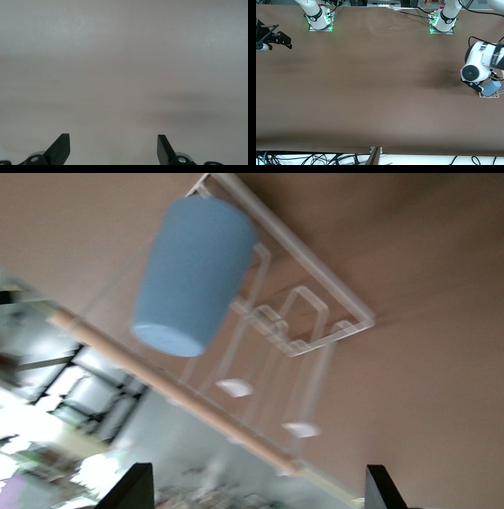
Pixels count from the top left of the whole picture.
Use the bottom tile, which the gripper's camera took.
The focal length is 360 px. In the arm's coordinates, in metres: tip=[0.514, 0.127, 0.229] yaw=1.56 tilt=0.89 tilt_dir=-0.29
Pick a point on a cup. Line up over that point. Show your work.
Cup: at (193, 275)
Spot straight below the gripper: (358, 198)
Error right in the image ~ -0.090 m
Error up in the image ~ -0.003 m
Image right, in the arm's axes = (cos(yaw), sin(yaw)) = (cos(1.56), sin(1.56)) = (0.011, 1.000)
Image up, in the arm's axes = (-sin(yaw), cos(yaw)) = (-1.000, 0.011)
Move = error right * image right + error up * image up = -0.090 * (0.011, 1.000) + (-0.003) * (-1.000, 0.011) = (0.002, -0.090) m
Target = tip + move = (0.514, 0.127) + (0.002, -0.090) = (0.516, 0.037) m
Length of the move = sqrt(0.002**2 + (-0.090)**2) = 0.090 m
Lined up already (within 0.02 m)? 0.090 >= 0.02, so no
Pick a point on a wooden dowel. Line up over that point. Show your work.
Wooden dowel: at (170, 384)
Spot straight below the gripper: (358, 198)
Error right in the image ~ -0.107 m
Error up in the image ~ -0.085 m
Image right, in the arm's axes = (cos(yaw), sin(yaw)) = (cos(1.56), sin(1.56)) = (0.011, 1.000)
Image up, in the arm's axes = (-sin(yaw), cos(yaw)) = (-1.000, 0.011)
Move = error right * image right + error up * image up = -0.107 * (0.011, 1.000) + (-0.085) * (-1.000, 0.011) = (0.084, -0.108) m
Target = tip + move = (0.514, 0.127) + (0.084, -0.108) = (0.598, 0.019) m
Length of the move = sqrt(0.084**2 + (-0.108)**2) = 0.137 m
Lined up already (within 0.02 m)? 0.137 >= 0.02, so no
